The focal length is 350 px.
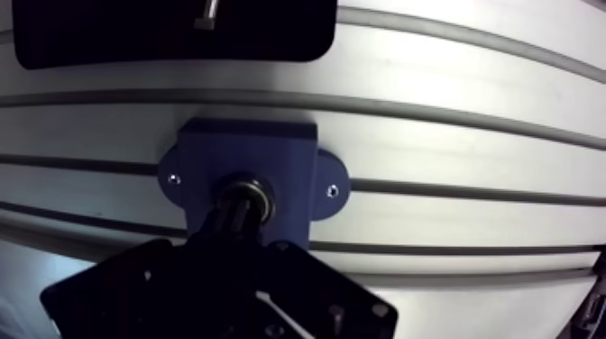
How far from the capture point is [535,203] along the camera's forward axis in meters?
0.214

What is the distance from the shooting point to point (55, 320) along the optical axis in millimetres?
86

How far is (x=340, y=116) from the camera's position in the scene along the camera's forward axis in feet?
0.630

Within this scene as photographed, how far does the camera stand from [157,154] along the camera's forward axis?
0.206 meters

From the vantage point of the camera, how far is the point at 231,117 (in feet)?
0.635

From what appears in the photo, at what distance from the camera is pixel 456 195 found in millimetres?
214

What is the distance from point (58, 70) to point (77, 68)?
18 millimetres

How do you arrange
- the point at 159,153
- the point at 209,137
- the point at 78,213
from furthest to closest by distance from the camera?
1. the point at 78,213
2. the point at 159,153
3. the point at 209,137

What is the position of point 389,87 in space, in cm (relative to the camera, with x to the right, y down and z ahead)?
(4.9, -5.1, 18.2)

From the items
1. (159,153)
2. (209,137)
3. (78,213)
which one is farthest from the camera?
(78,213)

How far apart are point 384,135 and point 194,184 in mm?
112

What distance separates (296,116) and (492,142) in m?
0.125

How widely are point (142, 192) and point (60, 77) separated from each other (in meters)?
0.099

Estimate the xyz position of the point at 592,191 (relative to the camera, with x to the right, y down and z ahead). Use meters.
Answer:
(0.239, 0.010, 0.206)

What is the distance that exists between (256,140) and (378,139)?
0.234 feet

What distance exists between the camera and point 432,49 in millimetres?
171

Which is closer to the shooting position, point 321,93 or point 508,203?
point 321,93

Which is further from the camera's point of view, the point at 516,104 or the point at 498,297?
the point at 498,297

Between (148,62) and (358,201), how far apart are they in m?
0.154

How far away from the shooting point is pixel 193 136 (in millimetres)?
176

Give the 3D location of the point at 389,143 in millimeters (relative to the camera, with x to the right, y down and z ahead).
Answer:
(53, -21, 198)

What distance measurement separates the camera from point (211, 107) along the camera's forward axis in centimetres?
19.1

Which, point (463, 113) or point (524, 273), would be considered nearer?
point (463, 113)
